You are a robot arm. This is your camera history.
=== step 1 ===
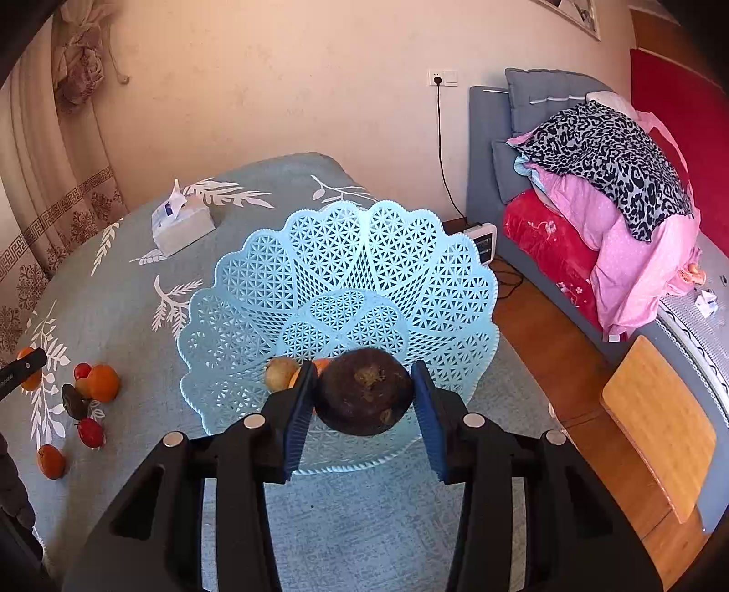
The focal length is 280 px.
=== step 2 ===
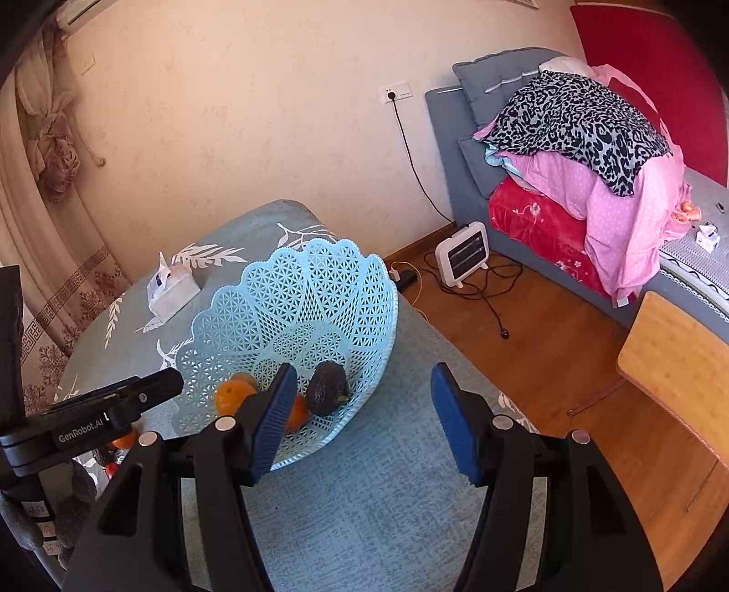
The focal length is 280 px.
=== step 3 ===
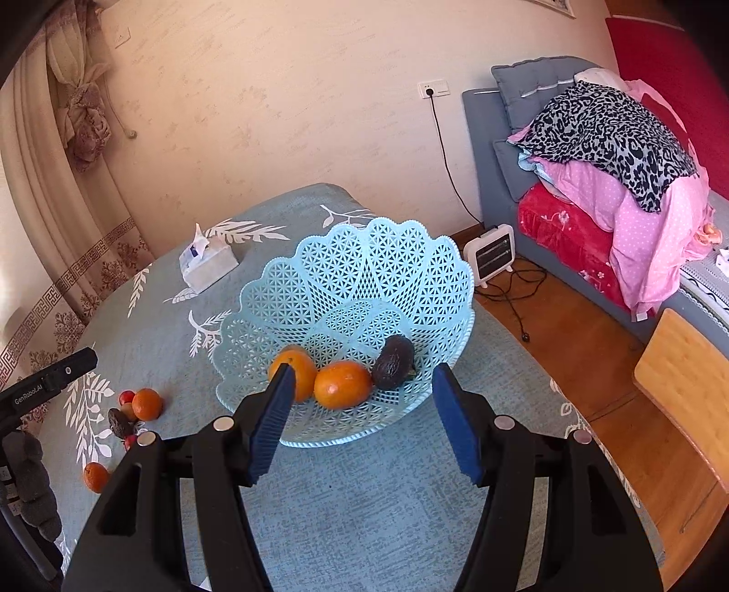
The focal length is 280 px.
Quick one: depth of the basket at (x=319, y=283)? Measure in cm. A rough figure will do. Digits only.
29
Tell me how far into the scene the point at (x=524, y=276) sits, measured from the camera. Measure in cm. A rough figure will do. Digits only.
123
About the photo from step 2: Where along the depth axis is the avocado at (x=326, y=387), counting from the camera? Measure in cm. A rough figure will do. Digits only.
17
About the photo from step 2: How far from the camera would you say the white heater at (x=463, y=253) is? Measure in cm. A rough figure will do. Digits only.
125
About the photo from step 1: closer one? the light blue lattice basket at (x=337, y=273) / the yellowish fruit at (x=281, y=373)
yellowish fruit
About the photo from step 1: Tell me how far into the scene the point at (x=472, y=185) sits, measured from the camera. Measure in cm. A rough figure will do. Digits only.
138
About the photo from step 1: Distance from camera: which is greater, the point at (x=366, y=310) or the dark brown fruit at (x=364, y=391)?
point at (x=366, y=310)
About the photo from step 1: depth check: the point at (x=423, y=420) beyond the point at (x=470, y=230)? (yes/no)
no
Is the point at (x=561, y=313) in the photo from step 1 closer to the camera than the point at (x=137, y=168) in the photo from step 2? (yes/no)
no
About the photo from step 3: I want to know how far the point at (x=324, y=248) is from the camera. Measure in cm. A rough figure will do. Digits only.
29
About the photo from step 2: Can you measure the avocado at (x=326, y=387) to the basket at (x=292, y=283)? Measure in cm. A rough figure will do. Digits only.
14
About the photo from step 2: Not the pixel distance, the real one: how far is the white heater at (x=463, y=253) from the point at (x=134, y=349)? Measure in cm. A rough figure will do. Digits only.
128
